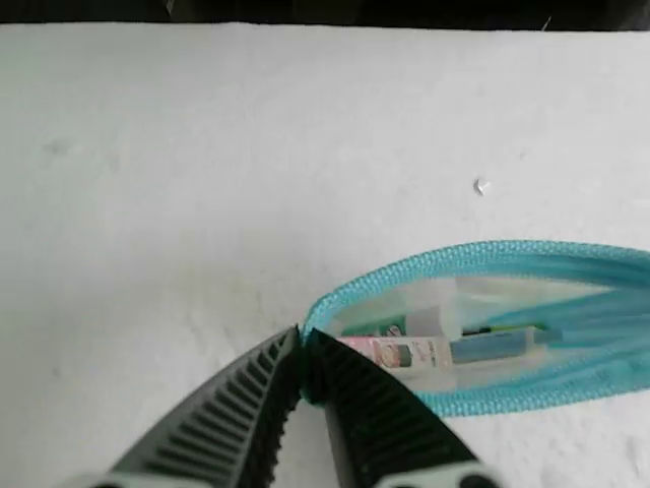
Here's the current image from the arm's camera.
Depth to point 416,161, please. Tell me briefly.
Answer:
I'd say 342 millimetres.
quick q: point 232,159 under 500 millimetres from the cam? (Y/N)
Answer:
Y
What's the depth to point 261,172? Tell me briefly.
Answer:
About 338 millimetres from the camera.
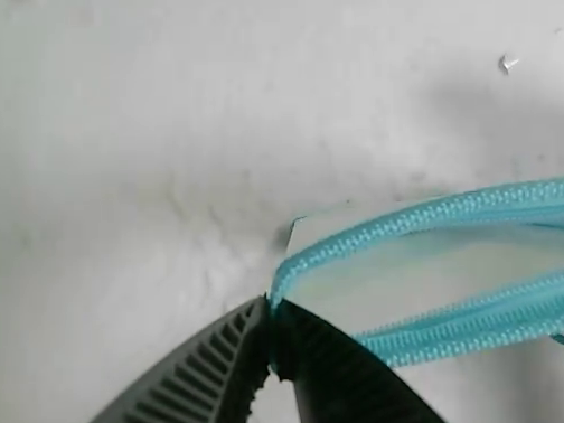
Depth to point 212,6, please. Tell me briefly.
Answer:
I'd say 318 millimetres.
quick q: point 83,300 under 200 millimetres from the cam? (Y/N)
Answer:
N
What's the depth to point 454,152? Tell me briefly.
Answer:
About 311 millimetres from the camera.
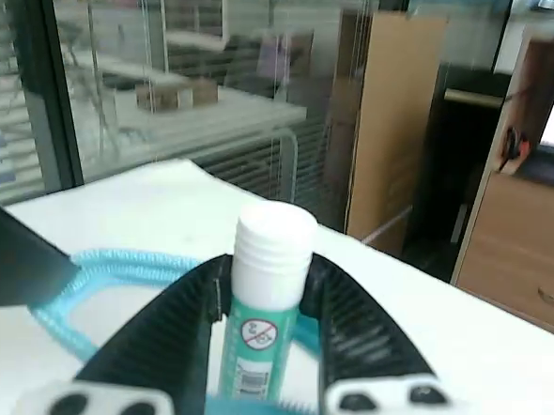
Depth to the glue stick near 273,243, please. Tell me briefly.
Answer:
I'd say 116 millimetres.
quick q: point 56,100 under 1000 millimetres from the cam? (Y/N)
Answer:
Y
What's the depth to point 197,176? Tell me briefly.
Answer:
About 704 millimetres from the camera.
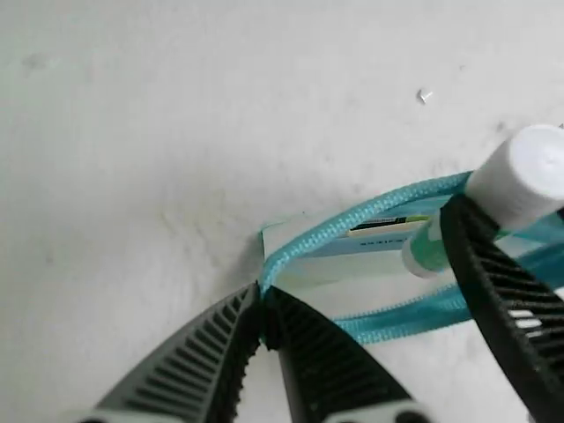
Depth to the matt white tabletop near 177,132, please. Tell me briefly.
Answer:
I'd say 313 millimetres.
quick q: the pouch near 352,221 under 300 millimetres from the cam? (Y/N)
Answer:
Y
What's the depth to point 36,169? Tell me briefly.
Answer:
About 308 millimetres from the camera.
